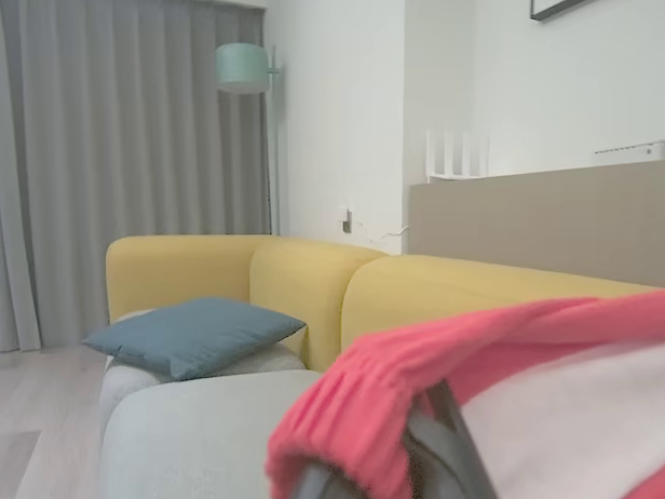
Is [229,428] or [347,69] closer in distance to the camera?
[229,428]

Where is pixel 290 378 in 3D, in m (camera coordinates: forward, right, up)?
(1.401, -0.111, -0.345)

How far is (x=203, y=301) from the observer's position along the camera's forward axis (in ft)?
5.956

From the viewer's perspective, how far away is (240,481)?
2.711 feet

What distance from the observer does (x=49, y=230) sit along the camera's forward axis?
10.752 feet

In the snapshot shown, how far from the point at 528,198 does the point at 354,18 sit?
4.245ft

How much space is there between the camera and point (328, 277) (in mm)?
1634

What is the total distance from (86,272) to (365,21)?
2.280 m

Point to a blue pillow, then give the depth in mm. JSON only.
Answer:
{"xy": [193, 333], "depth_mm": 1544}

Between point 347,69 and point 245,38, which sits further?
point 245,38

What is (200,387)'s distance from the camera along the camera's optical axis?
131.5 cm

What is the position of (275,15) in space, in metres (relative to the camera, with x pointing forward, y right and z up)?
(3.338, -0.327, 1.383)

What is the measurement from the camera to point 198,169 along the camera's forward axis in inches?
139.94

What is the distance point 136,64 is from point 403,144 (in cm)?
226.4

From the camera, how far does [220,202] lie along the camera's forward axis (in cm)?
361.0

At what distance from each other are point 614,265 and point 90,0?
11.056ft

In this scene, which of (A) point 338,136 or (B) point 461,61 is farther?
(A) point 338,136

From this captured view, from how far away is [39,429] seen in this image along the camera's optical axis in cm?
198.1
